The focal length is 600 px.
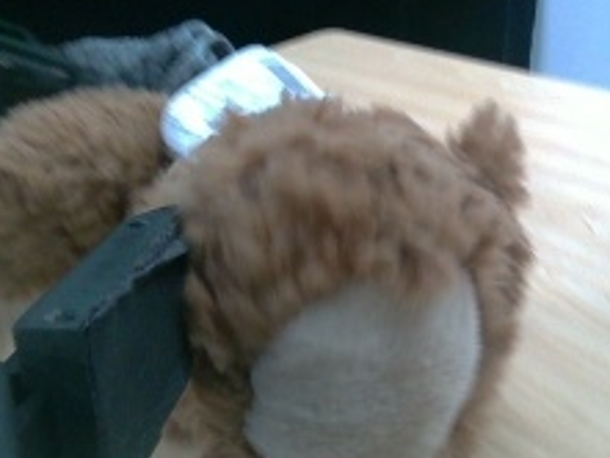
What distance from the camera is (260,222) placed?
3.76 inches

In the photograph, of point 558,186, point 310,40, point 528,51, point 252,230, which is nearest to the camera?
point 252,230

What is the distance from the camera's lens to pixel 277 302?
0.10m

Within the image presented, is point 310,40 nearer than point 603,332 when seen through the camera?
No

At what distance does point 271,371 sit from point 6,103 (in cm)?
25.1

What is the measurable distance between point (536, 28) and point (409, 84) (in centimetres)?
149.6

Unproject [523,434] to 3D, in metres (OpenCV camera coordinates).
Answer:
(0.089, 0.084, 0.240)

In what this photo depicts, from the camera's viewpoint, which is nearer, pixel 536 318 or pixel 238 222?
pixel 238 222

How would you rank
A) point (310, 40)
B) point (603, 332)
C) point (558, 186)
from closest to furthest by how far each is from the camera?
point (603, 332), point (558, 186), point (310, 40)

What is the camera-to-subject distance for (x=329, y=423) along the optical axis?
0.10 m

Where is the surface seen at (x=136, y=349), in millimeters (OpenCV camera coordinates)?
(-21, 15, 81)

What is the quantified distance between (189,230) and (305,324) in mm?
24

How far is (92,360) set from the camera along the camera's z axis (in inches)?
2.79

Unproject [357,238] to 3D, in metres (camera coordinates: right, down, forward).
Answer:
(0.009, 0.001, 0.095)

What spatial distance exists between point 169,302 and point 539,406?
210 millimetres

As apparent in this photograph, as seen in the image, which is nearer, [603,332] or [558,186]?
[603,332]

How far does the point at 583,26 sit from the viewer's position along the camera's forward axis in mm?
1731

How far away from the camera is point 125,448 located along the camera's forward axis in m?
0.08

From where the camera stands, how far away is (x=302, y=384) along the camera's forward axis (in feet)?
0.33

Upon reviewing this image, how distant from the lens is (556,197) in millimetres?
381

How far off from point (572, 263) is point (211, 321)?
0.28 metres

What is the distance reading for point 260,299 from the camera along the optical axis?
9.5cm
